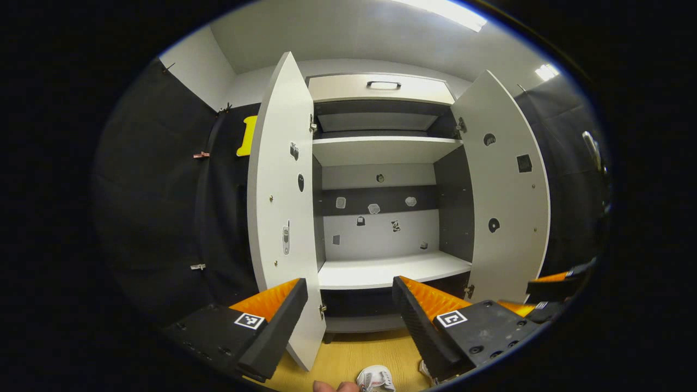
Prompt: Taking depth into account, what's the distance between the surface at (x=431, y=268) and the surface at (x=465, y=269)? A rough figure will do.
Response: around 12 cm

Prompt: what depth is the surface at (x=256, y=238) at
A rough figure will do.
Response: around 18 cm

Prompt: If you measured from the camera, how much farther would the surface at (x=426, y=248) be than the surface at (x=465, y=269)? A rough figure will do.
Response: around 28 cm

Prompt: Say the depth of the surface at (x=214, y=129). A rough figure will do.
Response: around 86 cm

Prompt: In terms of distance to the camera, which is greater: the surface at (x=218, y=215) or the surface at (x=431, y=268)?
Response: the surface at (x=218, y=215)

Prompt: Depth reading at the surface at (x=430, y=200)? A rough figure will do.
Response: around 69 cm

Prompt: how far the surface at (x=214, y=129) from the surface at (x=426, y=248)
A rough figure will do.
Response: around 151 cm

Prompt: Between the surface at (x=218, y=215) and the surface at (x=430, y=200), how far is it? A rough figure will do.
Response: around 112 cm

